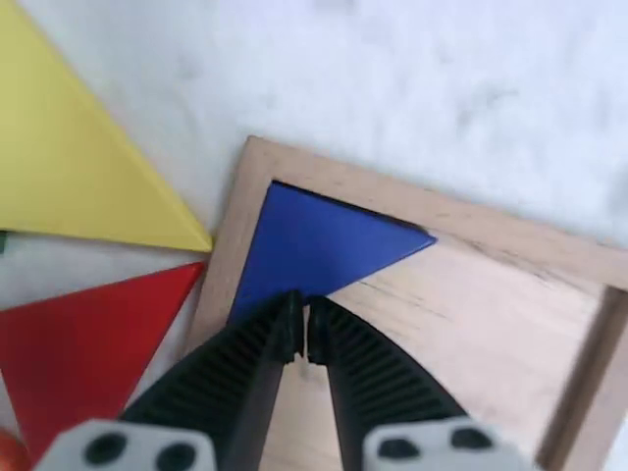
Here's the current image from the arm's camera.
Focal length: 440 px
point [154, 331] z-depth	133 mm
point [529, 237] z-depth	125 mm
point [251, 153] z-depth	124 mm
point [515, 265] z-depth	126 mm
